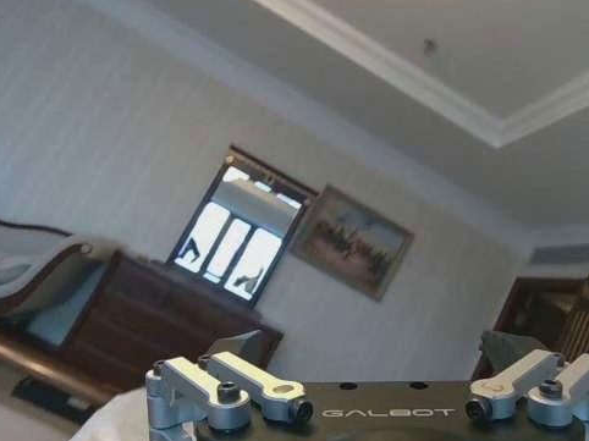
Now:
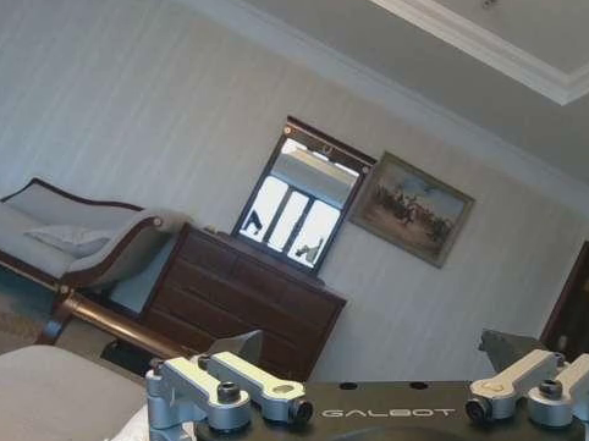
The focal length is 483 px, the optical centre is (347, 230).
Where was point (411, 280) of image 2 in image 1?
[350, 313]
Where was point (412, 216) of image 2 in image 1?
[352, 249]
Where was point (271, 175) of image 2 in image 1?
[212, 201]
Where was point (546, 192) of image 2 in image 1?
[481, 229]
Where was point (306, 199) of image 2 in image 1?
[247, 227]
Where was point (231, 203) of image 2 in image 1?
[168, 230]
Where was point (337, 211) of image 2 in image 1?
[279, 240]
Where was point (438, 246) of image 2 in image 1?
[377, 279]
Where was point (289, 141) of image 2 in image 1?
[231, 169]
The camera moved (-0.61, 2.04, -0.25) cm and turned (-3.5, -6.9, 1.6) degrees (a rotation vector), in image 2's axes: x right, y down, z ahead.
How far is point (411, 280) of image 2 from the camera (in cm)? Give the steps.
Same point in image 1: (350, 313)
Lens distortion: small
With the camera's turn undone = (350, 313) rotated by (3.5, 6.9, -1.6) degrees = (410, 283)
Disparity in y = 283 - 280 = 3 px, too small to triangulate
Depth by eye ~ 378.5 cm
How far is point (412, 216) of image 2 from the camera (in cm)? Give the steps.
Same point in image 1: (352, 249)
Lens distortion: small
With the camera's turn undone = (352, 249) rotated by (3.5, 6.9, -1.6) degrees = (411, 219)
Disparity in y = 219 - 216 = 3 px, too small to triangulate
Depth by eye ~ 379.1 cm
